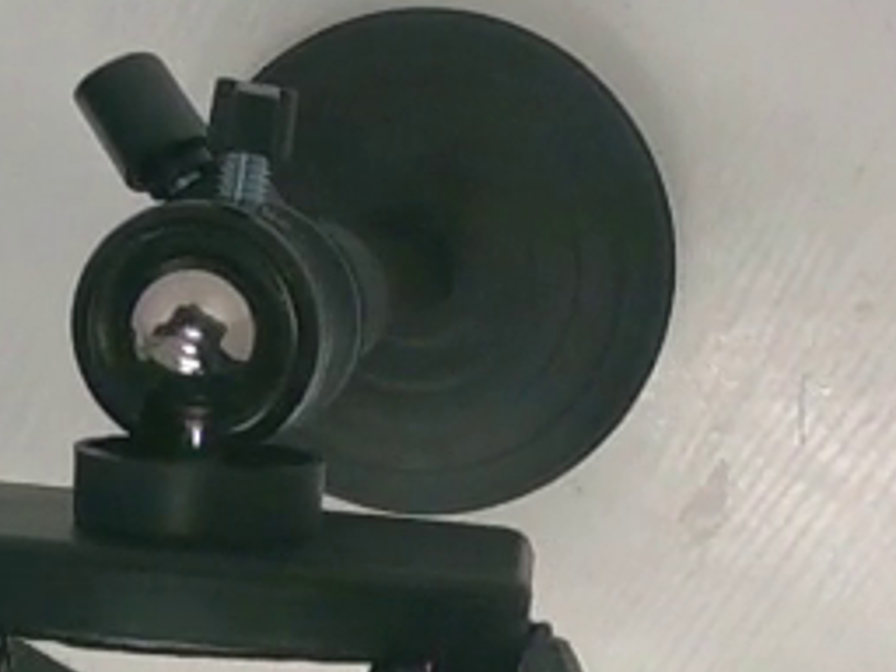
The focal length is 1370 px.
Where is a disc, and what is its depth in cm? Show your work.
Pixel: (460, 145)
Edge pixels: (450, 12), (507, 502)
Size in pixels = sqrt((507 - 450)^2 + (502 - 12)^2) = 493 px
Real size ≈ 10.9 cm
Depth = focal length * real size / size in pixels = 1370 * 10.9 / 493 = 30.3 cm
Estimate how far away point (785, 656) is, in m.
0.33
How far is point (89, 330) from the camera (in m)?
0.14
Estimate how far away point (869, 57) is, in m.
0.30
